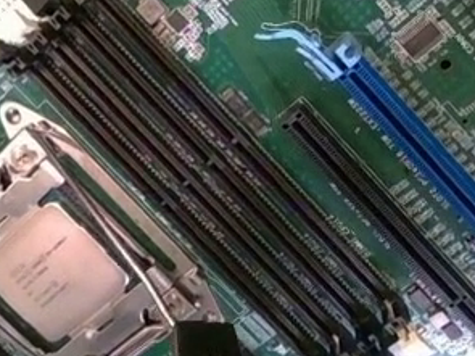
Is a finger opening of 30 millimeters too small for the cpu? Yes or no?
yes

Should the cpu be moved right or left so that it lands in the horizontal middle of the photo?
right

